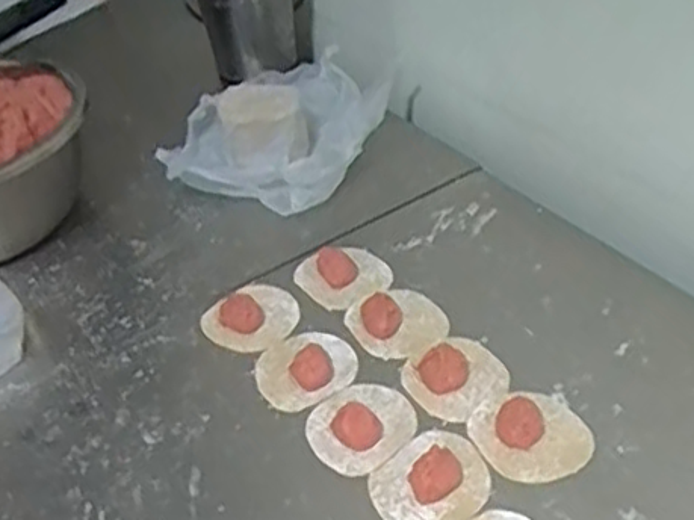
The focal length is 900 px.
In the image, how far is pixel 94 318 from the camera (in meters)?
0.811

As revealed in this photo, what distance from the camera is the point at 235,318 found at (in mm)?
769

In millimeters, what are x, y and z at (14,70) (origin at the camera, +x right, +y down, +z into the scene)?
(-327, -187, 878)

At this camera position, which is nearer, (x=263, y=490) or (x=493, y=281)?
(x=263, y=490)

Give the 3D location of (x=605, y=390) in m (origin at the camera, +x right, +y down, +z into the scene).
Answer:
(0.195, 0.099, 0.688)

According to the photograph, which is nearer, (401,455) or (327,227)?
(401,455)

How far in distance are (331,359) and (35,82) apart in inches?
16.17

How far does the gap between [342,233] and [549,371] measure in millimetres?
253

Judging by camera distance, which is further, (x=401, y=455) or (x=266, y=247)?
(x=266, y=247)

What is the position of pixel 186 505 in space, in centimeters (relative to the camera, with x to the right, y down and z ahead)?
(-11.5, 17.7, 64.6)

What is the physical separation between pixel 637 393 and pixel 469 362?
127 mm

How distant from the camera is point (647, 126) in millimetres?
783

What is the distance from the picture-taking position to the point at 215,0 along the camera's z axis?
103.5 cm

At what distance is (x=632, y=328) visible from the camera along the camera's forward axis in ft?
2.403

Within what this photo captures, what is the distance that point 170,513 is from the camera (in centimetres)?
64.1

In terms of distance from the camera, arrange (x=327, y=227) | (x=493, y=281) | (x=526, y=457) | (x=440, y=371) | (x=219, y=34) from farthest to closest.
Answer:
(x=219, y=34) → (x=327, y=227) → (x=493, y=281) → (x=440, y=371) → (x=526, y=457)

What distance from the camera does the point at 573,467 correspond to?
0.639 meters

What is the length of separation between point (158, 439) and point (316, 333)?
0.156 meters

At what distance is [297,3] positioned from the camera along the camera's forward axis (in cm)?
108.3

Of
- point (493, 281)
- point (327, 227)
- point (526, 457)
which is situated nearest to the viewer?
point (526, 457)

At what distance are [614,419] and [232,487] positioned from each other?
0.284 metres

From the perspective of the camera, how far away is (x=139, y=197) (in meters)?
0.931

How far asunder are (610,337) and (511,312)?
8.1 cm
